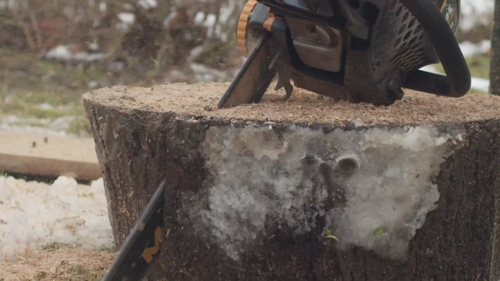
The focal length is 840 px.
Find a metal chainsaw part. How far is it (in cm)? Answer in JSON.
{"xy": [251, 76], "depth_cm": 151.2}
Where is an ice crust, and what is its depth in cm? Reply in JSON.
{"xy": [320, 185], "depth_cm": 132.2}
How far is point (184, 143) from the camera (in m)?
1.363
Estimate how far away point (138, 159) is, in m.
1.440
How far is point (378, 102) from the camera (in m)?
1.448
